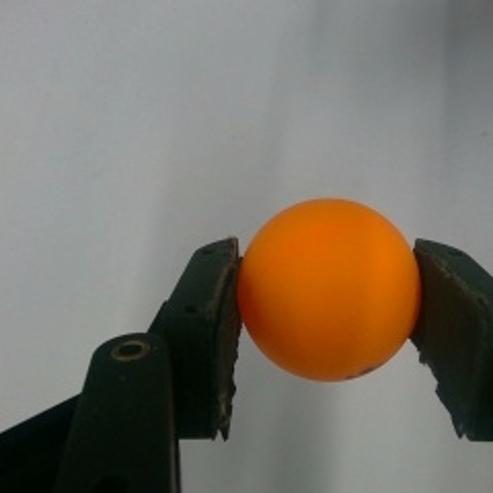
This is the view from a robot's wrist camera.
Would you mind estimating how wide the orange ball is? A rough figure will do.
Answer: 33mm
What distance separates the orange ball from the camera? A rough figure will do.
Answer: 75mm
